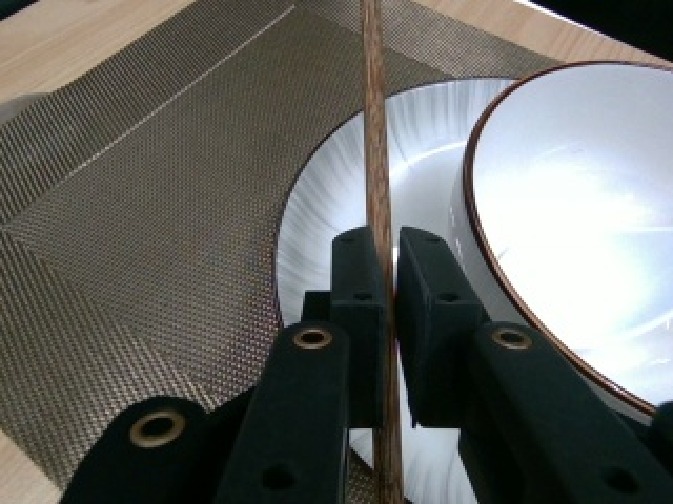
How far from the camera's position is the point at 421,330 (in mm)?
79

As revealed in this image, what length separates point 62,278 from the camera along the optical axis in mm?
183

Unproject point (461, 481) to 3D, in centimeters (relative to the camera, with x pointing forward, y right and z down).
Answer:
(13.4, 3.7, 6.8)

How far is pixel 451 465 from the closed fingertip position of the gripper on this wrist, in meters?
0.07

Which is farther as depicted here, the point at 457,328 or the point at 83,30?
the point at 83,30

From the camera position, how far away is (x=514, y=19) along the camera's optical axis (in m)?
0.28

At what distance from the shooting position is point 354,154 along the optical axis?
0.619 feet

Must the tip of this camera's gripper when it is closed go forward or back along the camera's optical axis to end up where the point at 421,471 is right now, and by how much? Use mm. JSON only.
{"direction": "forward", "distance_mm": 19}

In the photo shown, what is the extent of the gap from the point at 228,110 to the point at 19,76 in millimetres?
116

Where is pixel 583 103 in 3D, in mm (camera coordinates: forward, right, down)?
(145, 80, -48)

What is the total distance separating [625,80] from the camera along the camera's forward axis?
14.2cm

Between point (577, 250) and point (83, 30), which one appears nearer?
point (577, 250)

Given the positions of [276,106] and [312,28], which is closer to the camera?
[276,106]

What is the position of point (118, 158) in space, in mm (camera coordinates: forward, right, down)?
(216, -102, -44)

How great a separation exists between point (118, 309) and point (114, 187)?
61 mm

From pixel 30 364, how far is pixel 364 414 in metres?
0.14

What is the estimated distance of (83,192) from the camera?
0.673ft

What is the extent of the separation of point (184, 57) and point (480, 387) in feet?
0.81

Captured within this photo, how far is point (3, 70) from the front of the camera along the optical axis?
0.25 meters

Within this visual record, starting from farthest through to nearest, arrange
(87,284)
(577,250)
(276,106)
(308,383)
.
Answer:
(276,106) > (87,284) > (577,250) > (308,383)

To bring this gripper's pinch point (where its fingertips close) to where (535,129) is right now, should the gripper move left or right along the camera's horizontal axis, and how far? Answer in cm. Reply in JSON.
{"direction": "right", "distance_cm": 5.3}

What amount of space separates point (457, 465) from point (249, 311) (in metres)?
0.09

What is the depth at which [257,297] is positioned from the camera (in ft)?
0.59

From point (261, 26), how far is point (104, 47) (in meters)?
0.09

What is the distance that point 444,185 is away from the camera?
19.7 centimetres

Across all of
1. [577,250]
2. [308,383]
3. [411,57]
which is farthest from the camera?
[411,57]

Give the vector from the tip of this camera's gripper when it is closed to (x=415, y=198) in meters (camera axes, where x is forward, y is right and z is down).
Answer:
(0.082, 0.023, -0.030)
